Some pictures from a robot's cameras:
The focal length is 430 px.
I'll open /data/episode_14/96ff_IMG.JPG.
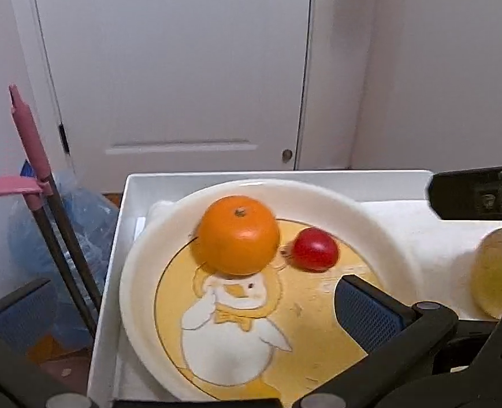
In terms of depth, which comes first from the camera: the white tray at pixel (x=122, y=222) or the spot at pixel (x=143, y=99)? The white tray at pixel (x=122, y=222)
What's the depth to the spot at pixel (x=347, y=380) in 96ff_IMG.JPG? About 0.071 meters
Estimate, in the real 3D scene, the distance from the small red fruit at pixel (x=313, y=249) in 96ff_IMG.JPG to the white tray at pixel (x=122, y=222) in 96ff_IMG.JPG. About 0.140 meters
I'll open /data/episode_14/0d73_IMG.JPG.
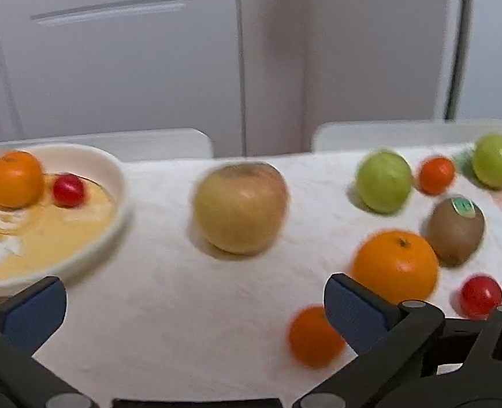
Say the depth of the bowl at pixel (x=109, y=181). About 0.387 meters
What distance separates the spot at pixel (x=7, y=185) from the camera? About 0.346 meters
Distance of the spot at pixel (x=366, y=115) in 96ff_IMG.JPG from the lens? About 1.297 meters
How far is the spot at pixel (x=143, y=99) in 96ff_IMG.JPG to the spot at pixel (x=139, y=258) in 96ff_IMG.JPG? About 1.054 meters
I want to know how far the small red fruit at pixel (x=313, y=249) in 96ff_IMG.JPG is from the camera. About 0.309 meters
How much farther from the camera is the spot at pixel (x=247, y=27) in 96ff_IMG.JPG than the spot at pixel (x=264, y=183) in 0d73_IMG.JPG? 0.814 meters
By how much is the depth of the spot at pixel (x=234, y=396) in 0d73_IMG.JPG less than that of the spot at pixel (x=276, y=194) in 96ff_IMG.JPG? 0.113 meters
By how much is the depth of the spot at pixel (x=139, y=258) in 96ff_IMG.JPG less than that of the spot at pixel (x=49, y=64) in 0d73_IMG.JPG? 0.912 meters
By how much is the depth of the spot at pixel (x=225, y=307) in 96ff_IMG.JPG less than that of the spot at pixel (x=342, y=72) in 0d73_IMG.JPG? 0.616 meters
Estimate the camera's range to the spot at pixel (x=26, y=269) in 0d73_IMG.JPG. About 0.304 meters
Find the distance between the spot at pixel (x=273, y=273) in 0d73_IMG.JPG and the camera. About 0.320 meters
